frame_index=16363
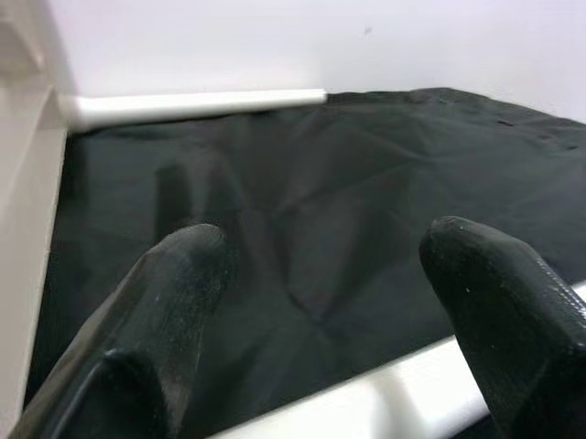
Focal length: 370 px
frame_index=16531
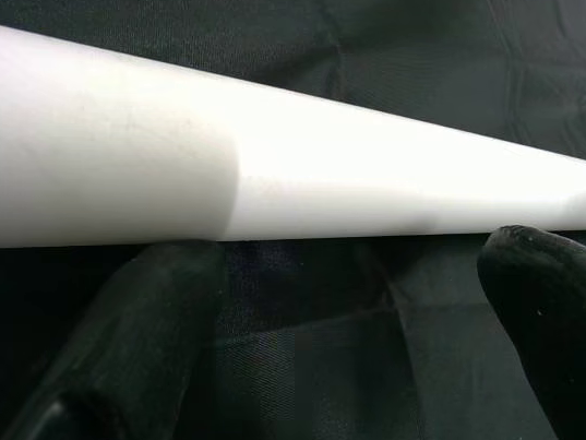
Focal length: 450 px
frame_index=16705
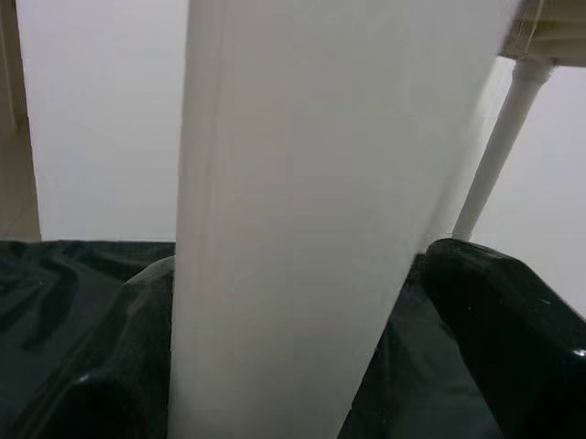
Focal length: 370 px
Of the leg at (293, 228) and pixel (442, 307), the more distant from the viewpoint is pixel (442, 307).
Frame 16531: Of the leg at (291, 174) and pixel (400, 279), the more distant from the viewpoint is pixel (400, 279).
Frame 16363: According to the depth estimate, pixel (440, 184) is 0.35 m from the camera.
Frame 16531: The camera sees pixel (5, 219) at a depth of 0.07 m.
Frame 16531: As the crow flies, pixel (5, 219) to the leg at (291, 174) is 0.05 m.
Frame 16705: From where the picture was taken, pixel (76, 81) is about 0.43 m away.
